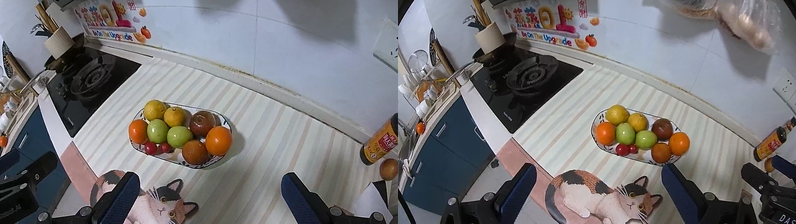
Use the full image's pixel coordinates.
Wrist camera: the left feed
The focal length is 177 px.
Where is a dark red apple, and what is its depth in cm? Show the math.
Pixel: (202, 123)
Edge pixels: (191, 132), (213, 114)
Apparent size = √((213 − 191)² + (132 − 114)²) = 28 px
Physical size ≈ 6.6 cm
Depth = focal length × physical size / apparent size = 177 × 6.6 / 28 = 41.7 cm
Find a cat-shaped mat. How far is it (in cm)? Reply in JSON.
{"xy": [157, 208], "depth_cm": 36.0}
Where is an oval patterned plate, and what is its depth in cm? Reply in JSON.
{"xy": [174, 156], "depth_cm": 41.5}
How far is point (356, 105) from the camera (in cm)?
32.6
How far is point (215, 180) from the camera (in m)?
0.386
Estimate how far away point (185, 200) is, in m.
0.367
